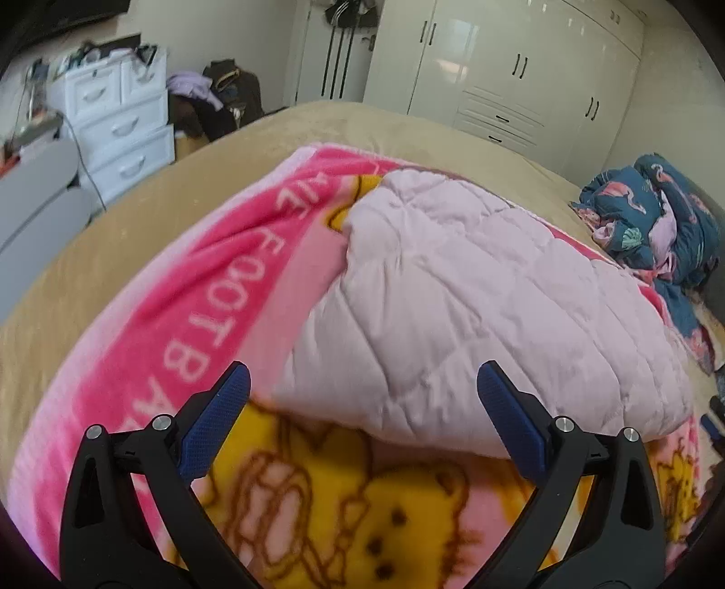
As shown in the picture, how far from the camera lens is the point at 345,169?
468 millimetres

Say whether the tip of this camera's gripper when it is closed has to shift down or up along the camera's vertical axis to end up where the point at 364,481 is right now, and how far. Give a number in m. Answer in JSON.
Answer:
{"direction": "down", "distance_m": 0.101}

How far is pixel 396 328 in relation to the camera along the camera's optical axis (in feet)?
0.474

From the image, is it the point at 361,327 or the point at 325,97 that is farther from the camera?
the point at 325,97

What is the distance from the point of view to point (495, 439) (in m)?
0.130

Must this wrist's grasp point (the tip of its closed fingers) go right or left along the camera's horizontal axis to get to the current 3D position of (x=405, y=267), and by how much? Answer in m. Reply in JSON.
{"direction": "right", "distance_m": 0.027}

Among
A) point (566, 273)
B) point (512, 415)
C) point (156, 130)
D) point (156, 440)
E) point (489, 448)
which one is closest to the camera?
point (156, 440)

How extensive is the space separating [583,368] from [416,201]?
21.7cm

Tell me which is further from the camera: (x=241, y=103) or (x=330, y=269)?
(x=241, y=103)

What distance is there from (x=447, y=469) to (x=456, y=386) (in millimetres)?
94

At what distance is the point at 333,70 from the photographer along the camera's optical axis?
7.578 ft

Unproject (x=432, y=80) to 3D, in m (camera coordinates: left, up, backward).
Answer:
(-0.584, 1.715, -1.781)

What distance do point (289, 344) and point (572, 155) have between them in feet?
9.538

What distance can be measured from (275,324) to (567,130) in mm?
2830

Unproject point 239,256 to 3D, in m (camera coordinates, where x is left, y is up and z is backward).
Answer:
(0.134, 0.035, -0.286)

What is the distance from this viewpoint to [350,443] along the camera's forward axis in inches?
7.14

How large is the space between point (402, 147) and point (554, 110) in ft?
6.977

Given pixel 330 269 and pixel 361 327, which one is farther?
pixel 330 269

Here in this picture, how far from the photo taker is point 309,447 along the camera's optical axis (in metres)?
0.173

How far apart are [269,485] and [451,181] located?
0.344m

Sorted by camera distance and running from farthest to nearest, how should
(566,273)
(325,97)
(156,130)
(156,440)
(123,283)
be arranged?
(325,97) > (156,130) > (123,283) > (566,273) > (156,440)

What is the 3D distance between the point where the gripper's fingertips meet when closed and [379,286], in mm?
46

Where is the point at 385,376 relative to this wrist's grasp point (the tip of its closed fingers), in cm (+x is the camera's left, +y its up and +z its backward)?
(-1.2, -1.0, -0.6)

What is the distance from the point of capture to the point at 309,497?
0.485 feet

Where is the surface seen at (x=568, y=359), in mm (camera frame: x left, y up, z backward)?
(-140, -48, -147)

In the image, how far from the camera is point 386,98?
1982 mm

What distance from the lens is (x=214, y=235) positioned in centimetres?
28.8
